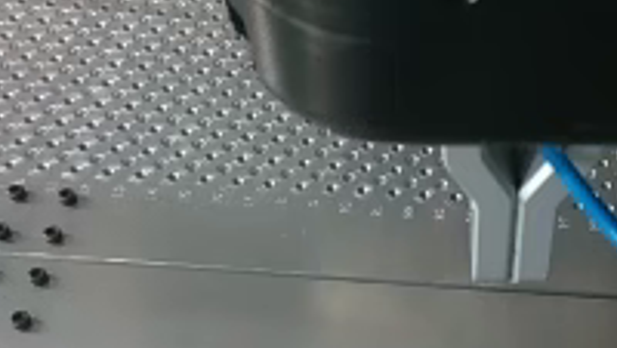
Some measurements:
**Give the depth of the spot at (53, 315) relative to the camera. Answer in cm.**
54.4 cm

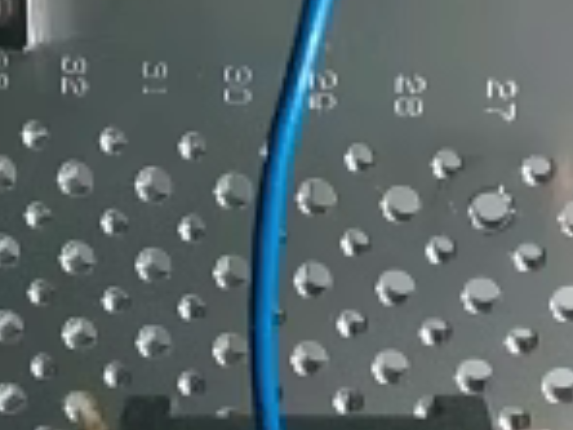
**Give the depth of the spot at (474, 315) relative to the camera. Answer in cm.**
27.1 cm

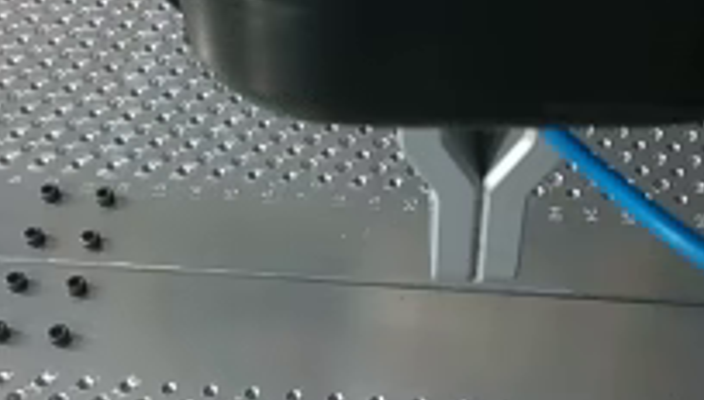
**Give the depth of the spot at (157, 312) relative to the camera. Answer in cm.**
53.3 cm

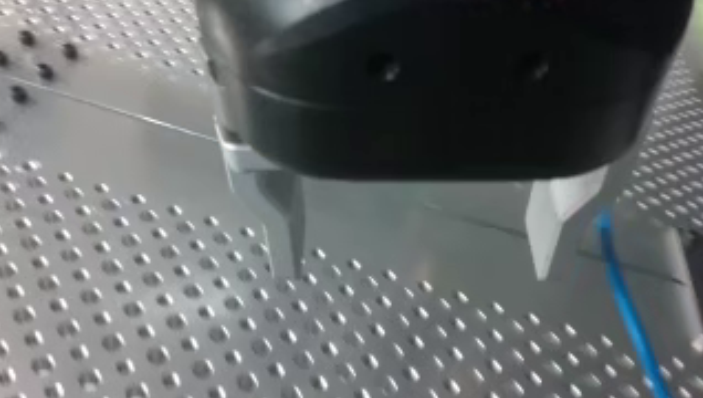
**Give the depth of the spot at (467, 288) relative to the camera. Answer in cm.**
36.4 cm

